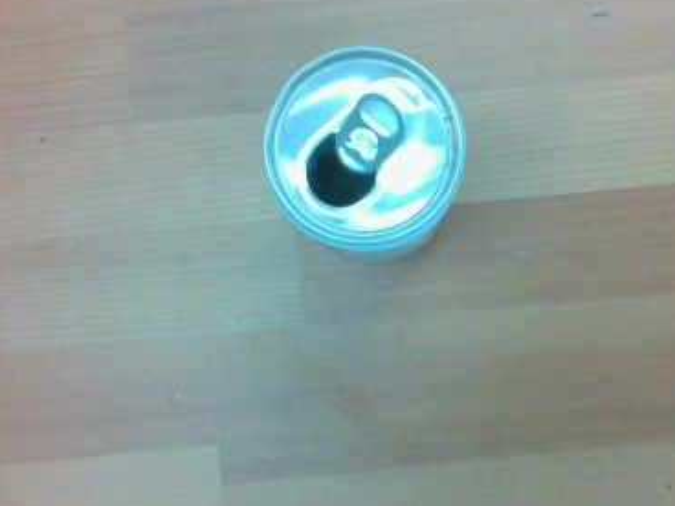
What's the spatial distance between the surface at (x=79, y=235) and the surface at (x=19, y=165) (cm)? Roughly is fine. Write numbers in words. four centimetres
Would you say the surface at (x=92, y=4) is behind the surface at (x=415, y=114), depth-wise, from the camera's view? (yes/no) yes
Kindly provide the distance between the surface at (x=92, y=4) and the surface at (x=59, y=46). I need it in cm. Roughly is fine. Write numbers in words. two centimetres
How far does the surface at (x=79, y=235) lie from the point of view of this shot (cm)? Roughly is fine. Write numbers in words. forty-four centimetres
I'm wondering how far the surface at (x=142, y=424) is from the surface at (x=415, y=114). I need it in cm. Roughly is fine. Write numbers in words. twenty centimetres
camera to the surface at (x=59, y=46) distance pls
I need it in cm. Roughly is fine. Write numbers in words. forty-four centimetres
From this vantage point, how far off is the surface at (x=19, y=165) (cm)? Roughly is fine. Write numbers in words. forty-four centimetres
